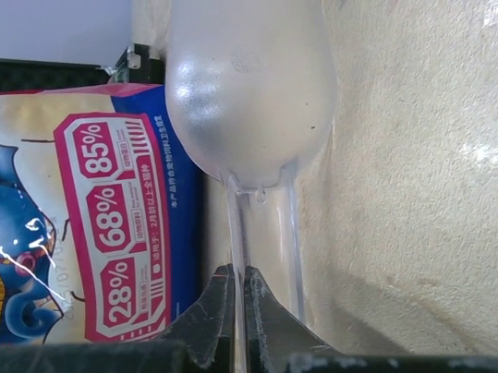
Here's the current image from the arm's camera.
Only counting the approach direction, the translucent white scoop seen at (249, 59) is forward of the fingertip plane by 0.050 metres.
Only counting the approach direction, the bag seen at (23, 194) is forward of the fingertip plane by 0.083 metres.
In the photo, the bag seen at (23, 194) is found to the left of the gripper.
